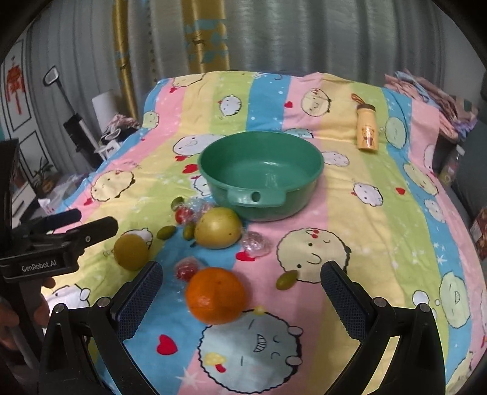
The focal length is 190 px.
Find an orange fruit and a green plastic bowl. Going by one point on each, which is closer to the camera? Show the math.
Orange fruit: pixel (215, 295), depth ~ 16.6 cm
Green plastic bowl: pixel (264, 176), depth ~ 38.2 cm
Depths: 16.6 < 38.2
Closer to the camera: orange fruit
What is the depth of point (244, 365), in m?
0.142
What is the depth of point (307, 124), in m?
0.515
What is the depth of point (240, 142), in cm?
37.5
